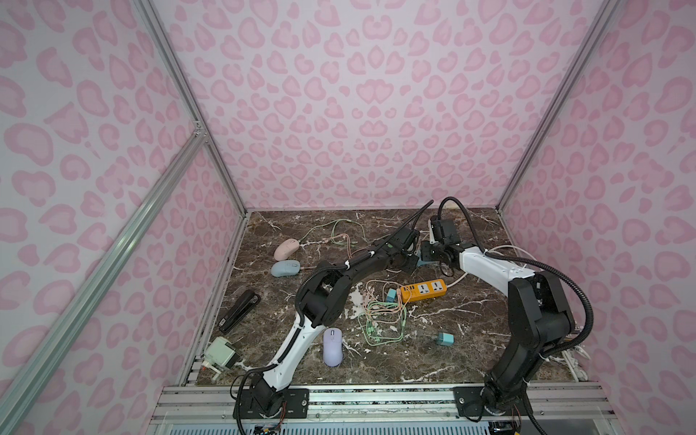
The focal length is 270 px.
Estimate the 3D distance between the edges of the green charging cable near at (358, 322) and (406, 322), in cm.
15.9
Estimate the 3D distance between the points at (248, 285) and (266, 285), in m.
0.067
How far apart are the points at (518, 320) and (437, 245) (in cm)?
35.9
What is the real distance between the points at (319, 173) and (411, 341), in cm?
73.1
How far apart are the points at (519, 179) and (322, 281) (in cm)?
95.6
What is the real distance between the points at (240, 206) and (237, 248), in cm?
21.7
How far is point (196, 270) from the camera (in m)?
0.960
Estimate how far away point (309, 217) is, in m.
1.215
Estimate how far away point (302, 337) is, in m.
0.625
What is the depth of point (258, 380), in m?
0.659
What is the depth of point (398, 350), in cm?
84.5
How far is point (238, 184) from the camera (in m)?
1.176
